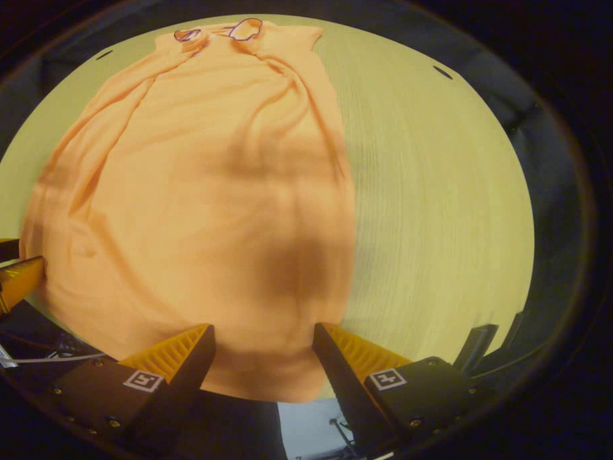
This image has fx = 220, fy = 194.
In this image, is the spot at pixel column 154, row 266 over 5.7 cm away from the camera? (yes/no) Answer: Yes
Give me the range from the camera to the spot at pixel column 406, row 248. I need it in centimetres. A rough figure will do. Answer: That's 15 cm.
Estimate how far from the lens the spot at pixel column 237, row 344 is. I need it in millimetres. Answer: About 120 mm from the camera.
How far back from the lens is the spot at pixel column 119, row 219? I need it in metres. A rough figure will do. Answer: Around 0.11 m.
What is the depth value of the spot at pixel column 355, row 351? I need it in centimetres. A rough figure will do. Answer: Approximately 10 cm.
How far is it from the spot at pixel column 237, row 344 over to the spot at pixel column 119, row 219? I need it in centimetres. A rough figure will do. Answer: Close to 14 cm.
